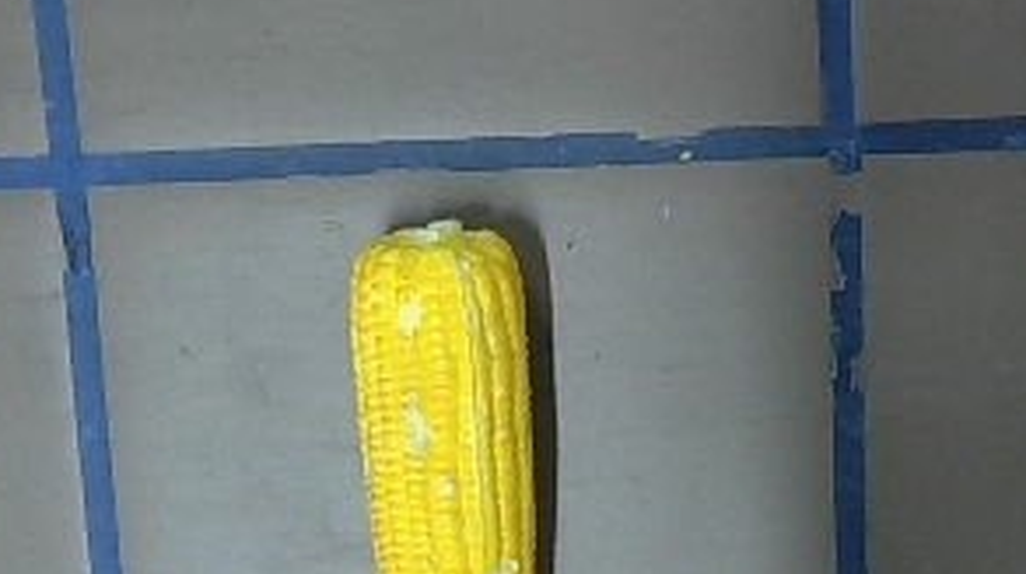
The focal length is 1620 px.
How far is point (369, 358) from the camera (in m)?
0.468
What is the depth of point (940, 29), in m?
0.488
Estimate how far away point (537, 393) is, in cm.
51.1
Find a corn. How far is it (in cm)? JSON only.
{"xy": [439, 351], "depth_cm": 46.1}
